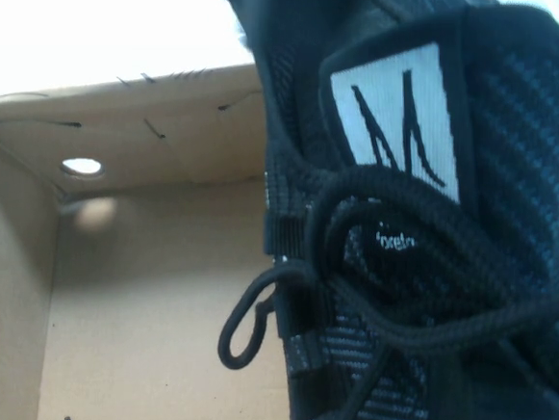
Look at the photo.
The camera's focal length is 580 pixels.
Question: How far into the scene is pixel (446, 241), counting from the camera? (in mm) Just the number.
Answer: 88

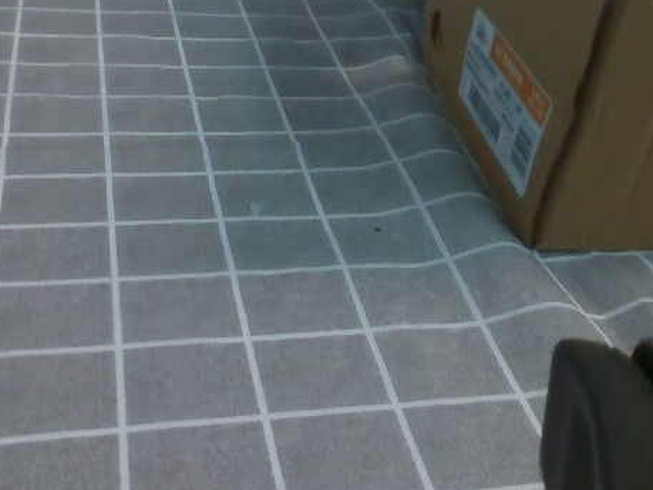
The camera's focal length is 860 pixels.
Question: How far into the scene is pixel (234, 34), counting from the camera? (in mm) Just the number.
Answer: 544

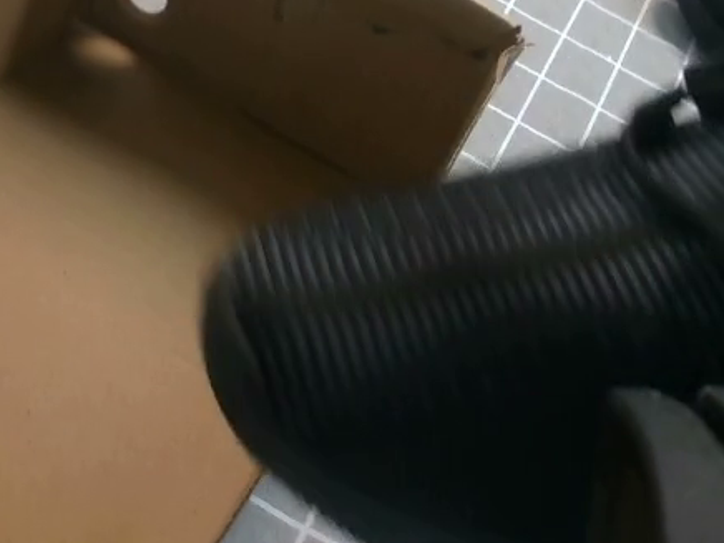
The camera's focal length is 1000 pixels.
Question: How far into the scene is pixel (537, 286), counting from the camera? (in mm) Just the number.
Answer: 136

